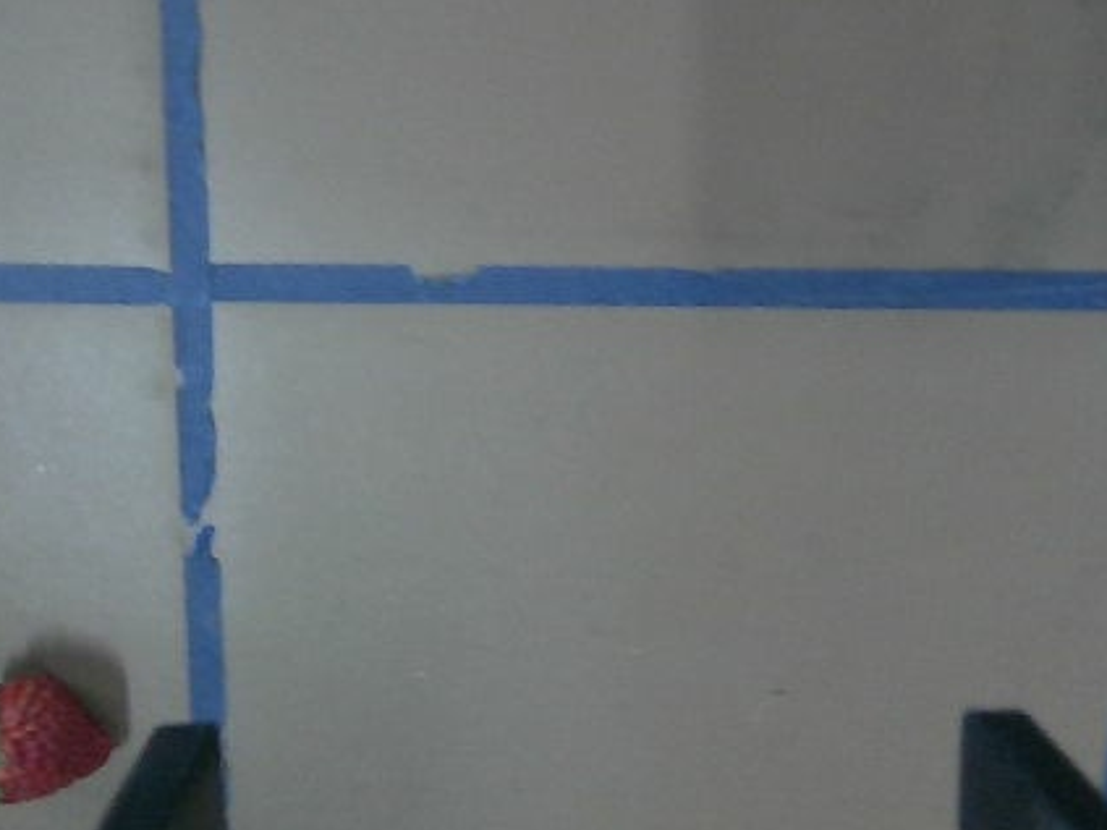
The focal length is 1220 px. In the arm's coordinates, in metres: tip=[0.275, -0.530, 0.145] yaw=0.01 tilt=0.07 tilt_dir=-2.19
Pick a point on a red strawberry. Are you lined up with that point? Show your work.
Red strawberry: at (24, 739)
Spot straight below the gripper: (568, 451)
Gap right in the picture: about -0.138 m
Gap up in the picture: about -0.069 m
Picture right, in the arm's axes = (cos(yaw), sin(yaw)) = (cos(0.01), sin(0.01)) = (1.000, 0.010)
Picture up, in the arm's axes = (-sin(yaw), cos(yaw)) = (-0.010, 1.000)
Move = gap right * picture right + gap up * picture up = -0.138 * (1.000, 0.010) + (-0.069) * (-0.010, 1.000) = (-0.137, -0.070) m
Goal = tip + move = (0.275, -0.530) + (-0.137, -0.070) = (0.138, -0.600) m
Distance to move = sqrt((-0.137)^2 + (-0.070)^2) = 0.154 m
Lined up (within 0.02 m)? 0.154 >= 0.02, so no
